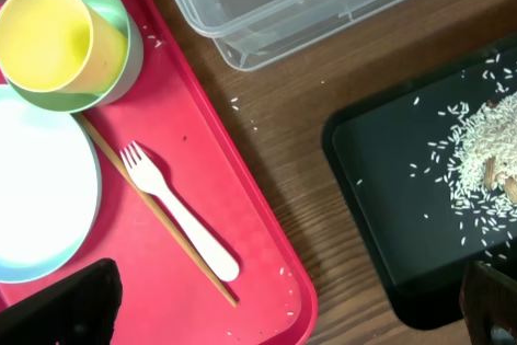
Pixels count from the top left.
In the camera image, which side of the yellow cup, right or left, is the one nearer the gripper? right
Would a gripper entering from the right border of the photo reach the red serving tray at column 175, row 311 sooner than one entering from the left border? no
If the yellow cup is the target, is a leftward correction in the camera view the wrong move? no
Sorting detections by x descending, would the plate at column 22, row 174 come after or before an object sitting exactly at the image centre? after
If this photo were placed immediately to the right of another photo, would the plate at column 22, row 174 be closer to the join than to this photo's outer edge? yes
